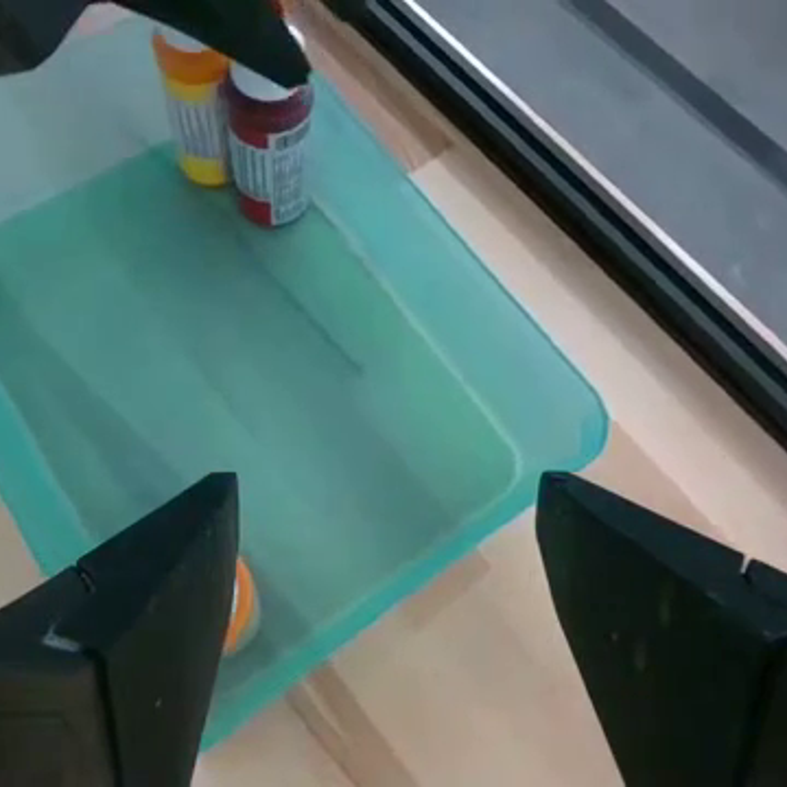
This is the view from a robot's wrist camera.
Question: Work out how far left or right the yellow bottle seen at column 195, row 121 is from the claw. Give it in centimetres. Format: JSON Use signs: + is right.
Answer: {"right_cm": -7.2}

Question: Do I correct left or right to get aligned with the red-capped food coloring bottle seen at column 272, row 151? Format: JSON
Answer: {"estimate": "left"}

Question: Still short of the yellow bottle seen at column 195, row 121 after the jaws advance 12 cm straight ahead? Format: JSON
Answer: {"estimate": true}

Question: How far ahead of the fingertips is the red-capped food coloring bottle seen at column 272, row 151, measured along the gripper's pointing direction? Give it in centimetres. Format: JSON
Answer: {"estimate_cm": 20.5}

